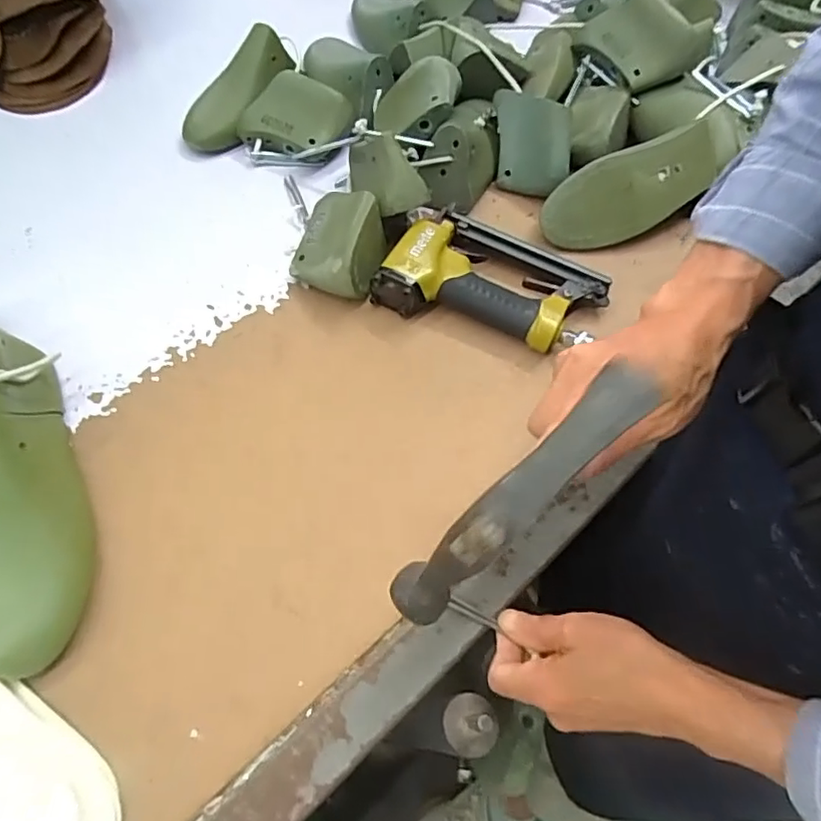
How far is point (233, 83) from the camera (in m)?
0.655
